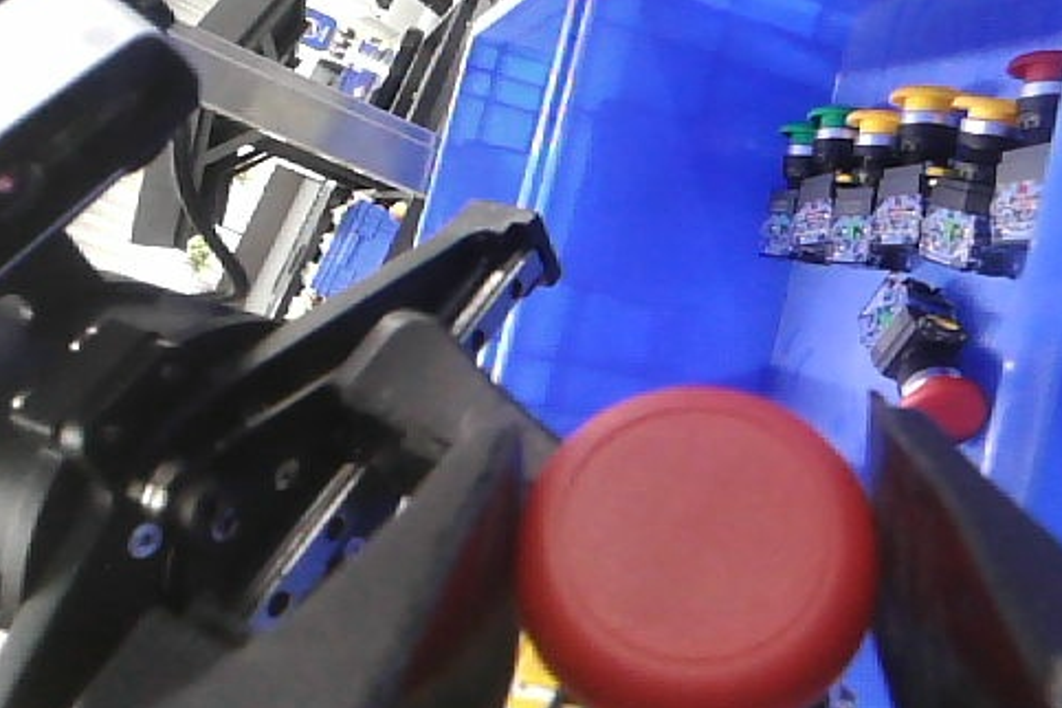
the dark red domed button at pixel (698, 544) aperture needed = 1.4 in
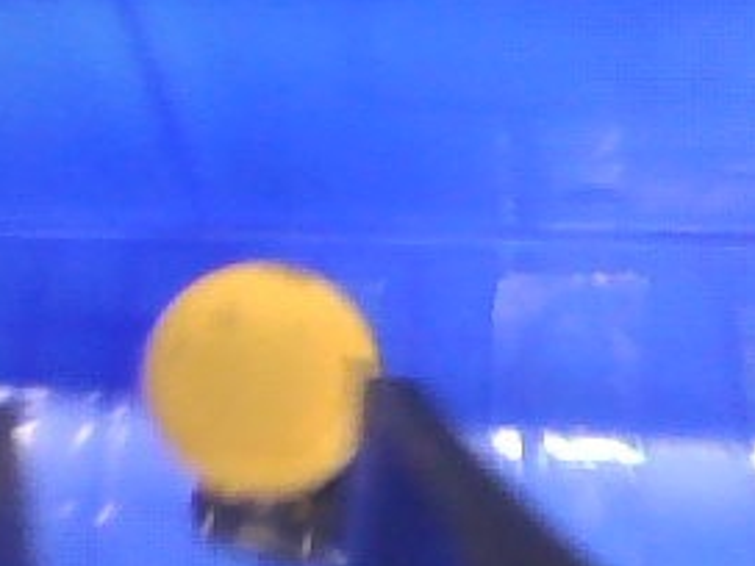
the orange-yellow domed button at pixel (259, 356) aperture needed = 1.4 in
